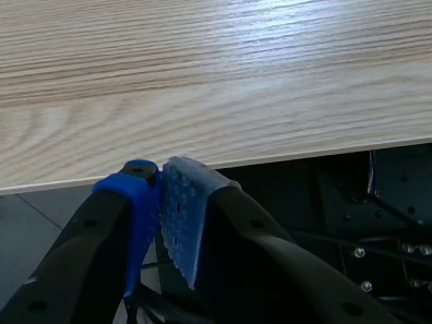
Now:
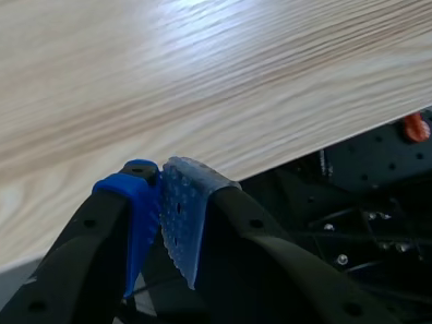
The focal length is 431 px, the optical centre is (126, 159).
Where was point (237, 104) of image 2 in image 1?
[305, 78]
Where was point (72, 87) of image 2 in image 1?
[140, 25]
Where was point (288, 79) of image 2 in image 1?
[366, 64]
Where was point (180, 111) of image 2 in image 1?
[244, 72]
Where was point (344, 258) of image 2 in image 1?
[368, 285]
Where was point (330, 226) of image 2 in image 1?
[361, 250]
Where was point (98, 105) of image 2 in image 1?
[162, 47]
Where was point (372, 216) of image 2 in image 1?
[410, 250]
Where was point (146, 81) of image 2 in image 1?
[217, 34]
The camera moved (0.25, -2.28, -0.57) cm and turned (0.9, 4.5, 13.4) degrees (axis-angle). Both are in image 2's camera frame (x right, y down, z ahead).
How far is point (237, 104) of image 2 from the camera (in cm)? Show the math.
Same point in image 1: (305, 78)
Lens distortion: small
Without the rotation = (305, 78) rotated by (-0.9, -4.5, -13.4) degrees = (244, 53)
Disparity in y = 53 - 104 = -51 px
Pixels from centre = 53 - 159 = -106 px
Depth = (focal length × move down - pixels from centre × move ahead) / disparity = (431 × (-2.28) - (-106) × (-0.57)) / (-51) = (-982.68 - 60.42) / (-51) = -1043.1 / (-51) = 20.5 cm
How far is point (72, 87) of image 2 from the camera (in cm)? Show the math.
Same point in image 1: (140, 25)
Lens distortion: small
Without the rotation = (140, 25) rotated by (-0.9, -4.5, -13.4) degrees = (76, 36)
Disparity in y = 36 - 87 = -51 px
Pixels from centre = 36 - 159 = -123 px
Depth = (focal length × move down - pixels from centre × move ahead) / disparity = (431 × (-2.28) - (-123) × (-0.57)) / (-51) = (-982.68 - 70.11) / (-51) = -1052.79 / (-51) = 20.6 cm
